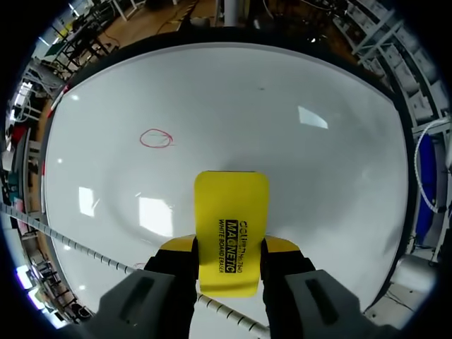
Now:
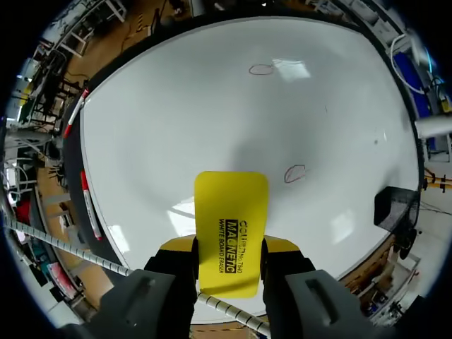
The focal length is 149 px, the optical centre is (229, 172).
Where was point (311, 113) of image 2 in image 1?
[187, 226]
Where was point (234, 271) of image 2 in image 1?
moved
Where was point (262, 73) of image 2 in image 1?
[150, 147]
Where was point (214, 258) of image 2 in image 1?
moved
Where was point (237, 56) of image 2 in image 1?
[141, 112]
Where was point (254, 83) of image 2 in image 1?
[135, 160]
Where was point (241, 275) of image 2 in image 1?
moved
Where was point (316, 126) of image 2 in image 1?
hidden
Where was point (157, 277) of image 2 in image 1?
on the gripper
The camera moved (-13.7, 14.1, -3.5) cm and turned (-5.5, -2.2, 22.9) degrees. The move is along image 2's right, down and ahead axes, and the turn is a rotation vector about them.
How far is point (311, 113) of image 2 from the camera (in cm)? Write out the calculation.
In image 1: (187, 226)
Lens distortion: too large to triangulate
Depth by eye ≈ 18.4 cm
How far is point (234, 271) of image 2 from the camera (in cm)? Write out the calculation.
In image 1: it moved, so can't triangulate
Depth by eye ≈ 8.6 cm
